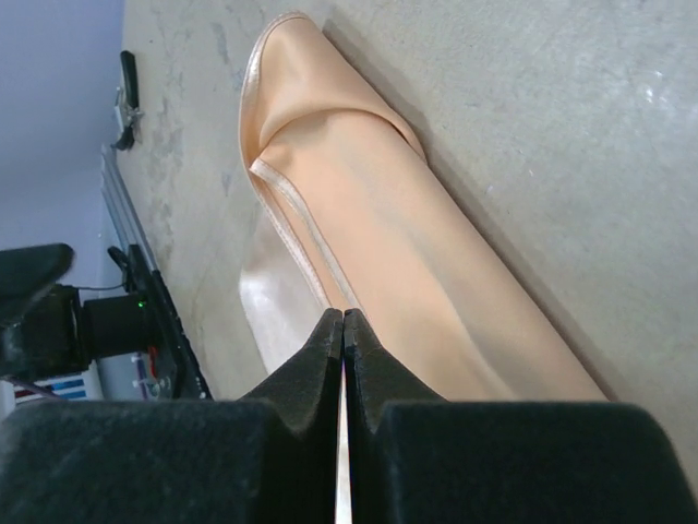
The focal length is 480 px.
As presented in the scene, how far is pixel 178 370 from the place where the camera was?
44.3 cm

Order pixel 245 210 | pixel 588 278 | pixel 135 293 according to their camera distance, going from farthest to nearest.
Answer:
pixel 135 293
pixel 245 210
pixel 588 278

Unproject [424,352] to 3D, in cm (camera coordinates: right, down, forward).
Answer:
(2.8, 3.3, 17.2)

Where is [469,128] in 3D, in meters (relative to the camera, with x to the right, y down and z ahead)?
(0.041, -0.045, 0.162)

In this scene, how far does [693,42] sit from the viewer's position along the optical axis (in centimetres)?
10.9

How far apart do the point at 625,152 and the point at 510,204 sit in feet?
0.12

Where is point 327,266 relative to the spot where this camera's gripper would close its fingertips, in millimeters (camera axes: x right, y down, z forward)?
(-8, -15, 69)

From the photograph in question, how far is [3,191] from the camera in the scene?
627 mm

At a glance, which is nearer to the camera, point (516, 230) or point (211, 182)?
point (516, 230)

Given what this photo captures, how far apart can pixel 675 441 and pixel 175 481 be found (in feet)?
0.43

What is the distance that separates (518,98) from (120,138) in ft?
1.69

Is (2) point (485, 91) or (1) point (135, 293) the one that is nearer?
(2) point (485, 91)

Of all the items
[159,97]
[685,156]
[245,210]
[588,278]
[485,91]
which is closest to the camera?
[685,156]

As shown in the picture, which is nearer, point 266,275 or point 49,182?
point 266,275

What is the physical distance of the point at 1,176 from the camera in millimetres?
613

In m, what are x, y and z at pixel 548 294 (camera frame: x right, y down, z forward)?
(0.060, 0.010, 0.144)

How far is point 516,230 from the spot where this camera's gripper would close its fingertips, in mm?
61

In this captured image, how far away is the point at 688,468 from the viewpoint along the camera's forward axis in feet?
0.38

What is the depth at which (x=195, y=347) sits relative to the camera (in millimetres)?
426

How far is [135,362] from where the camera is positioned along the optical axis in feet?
1.89

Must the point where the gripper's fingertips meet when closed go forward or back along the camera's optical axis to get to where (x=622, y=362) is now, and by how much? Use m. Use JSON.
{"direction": "back", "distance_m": 0.022}

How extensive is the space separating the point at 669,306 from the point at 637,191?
0.098 ft

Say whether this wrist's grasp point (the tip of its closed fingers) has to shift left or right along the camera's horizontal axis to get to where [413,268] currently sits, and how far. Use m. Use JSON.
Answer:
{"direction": "right", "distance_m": 0.025}

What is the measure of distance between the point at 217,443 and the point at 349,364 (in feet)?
0.22

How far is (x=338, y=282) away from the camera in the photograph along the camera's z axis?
213 millimetres

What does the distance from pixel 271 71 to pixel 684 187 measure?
164 mm

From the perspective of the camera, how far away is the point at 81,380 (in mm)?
770
